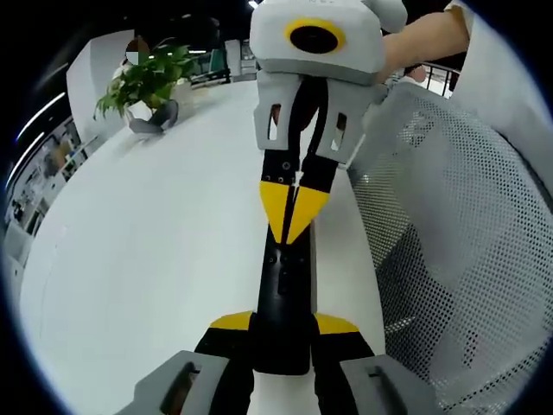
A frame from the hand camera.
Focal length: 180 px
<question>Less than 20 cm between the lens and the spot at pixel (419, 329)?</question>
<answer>Yes.</answer>
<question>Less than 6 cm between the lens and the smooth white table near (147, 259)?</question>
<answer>No.</answer>
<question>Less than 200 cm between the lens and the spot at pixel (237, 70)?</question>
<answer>No.</answer>
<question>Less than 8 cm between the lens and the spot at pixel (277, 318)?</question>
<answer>No.</answer>
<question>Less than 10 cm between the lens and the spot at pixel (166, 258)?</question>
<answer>No.</answer>
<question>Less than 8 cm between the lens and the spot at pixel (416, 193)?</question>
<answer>No.</answer>
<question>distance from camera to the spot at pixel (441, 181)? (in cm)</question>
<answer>12.7</answer>
